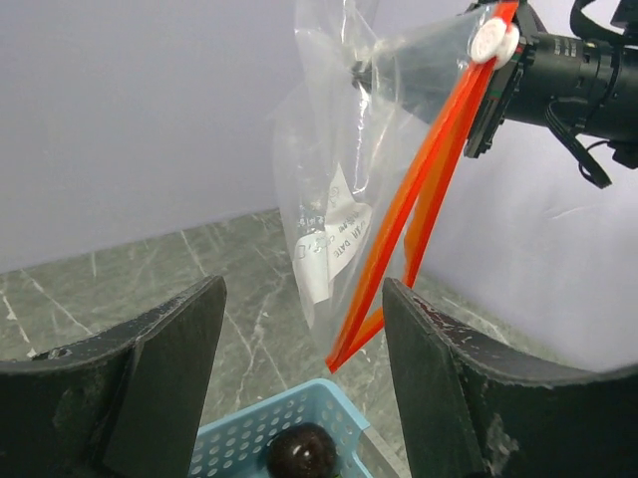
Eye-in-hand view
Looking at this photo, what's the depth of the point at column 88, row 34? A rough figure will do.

45 cm

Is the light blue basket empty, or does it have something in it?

It has a dark, round object in it.

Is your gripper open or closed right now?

My gripper is open, with a clear gap between its two dark fingers.

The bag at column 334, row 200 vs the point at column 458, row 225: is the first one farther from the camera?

no

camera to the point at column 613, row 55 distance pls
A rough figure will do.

24 cm

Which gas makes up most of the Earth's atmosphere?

Nitrogen.

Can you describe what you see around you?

A clear plastic bag with an orange edge is being held up by a black robotic arm at the upper right. Below it, a light blue plastic basket with a dark, round object inside is near my two black fingers. The surface beneath is grey-green with pale marble-like veins, and the background is a plain pale wall.

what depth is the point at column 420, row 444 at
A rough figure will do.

9 cm

